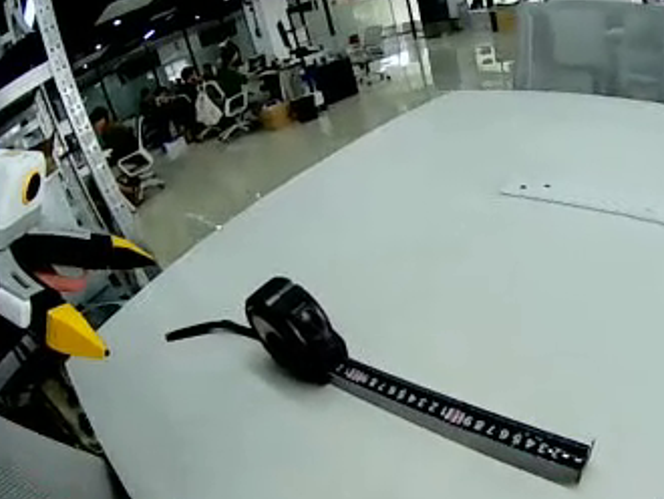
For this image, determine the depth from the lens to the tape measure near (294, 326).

0.356 meters

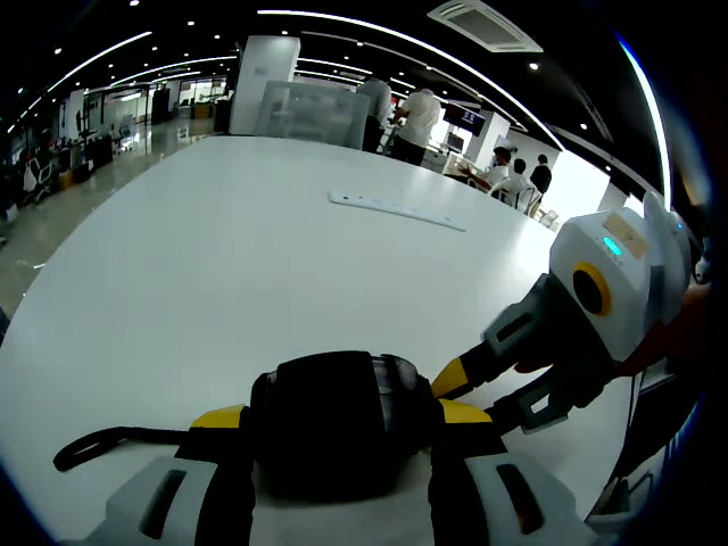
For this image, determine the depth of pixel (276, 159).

0.483 meters

